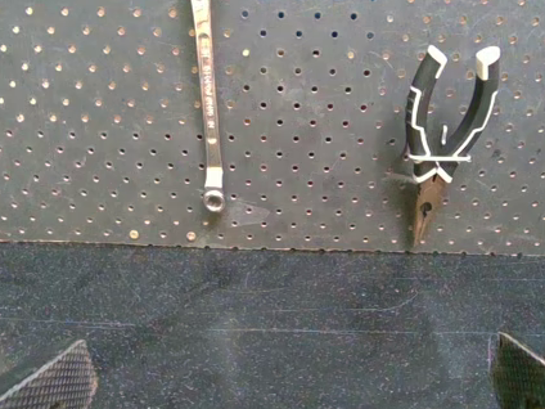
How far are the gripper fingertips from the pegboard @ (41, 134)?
32.7 cm.
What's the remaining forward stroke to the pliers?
23.1 cm.
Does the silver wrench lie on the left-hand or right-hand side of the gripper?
Left.
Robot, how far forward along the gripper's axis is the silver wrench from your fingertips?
24.3 cm.
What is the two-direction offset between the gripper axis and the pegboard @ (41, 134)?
Left by 21.4 cm; down by 2.3 cm.
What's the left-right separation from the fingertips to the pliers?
Right by 10.1 cm.
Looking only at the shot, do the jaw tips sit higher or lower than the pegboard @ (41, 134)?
Lower.
